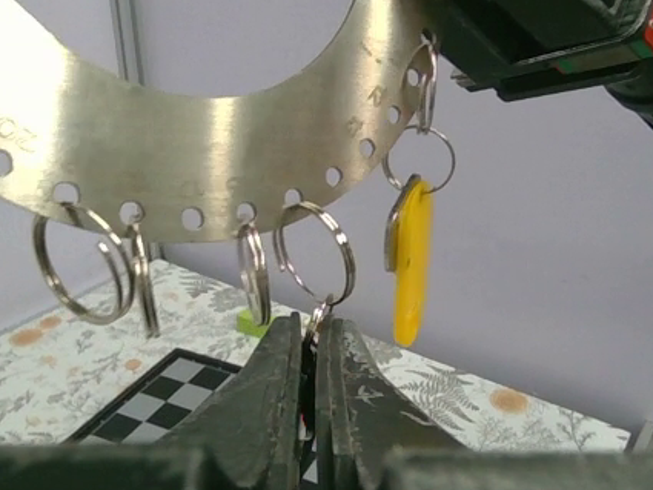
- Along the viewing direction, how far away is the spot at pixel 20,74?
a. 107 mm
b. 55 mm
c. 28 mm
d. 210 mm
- a.
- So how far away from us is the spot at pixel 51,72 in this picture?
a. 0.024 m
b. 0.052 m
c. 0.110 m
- c.
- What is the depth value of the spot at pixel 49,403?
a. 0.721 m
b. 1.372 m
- a.
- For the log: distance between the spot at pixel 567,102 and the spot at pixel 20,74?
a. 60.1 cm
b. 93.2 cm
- a.
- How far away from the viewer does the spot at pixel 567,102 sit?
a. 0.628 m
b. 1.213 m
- a.
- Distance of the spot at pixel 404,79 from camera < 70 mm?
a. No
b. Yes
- a.
